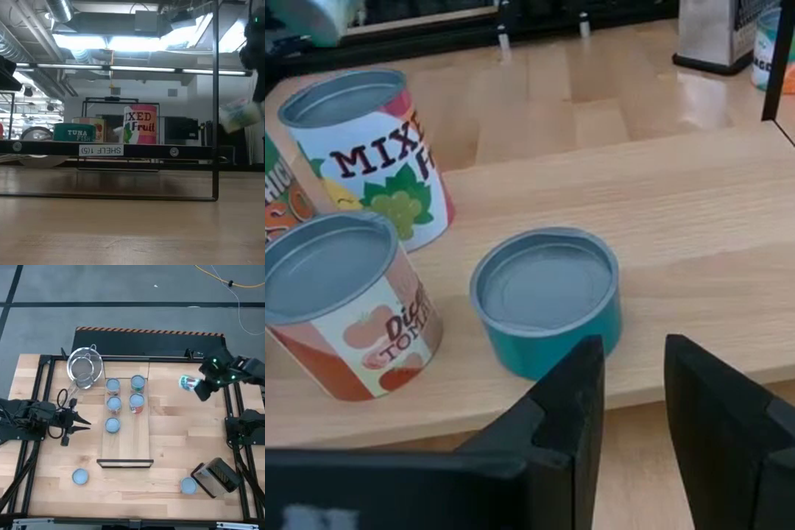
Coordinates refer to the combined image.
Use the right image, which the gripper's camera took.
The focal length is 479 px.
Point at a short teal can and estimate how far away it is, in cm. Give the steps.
Pixel: (546, 302)
Edges: (484, 324), (618, 272)
Size in the image = sqrt((618 - 484)^2 + (324 - 272)^2) = 144 px
Physical size: about 5.9 cm
Distance = focal length * physical size / size in the image = 479 * 5.9 / 144 = 19.6 cm
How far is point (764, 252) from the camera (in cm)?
24.7
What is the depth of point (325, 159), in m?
0.232
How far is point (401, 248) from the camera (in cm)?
20.0
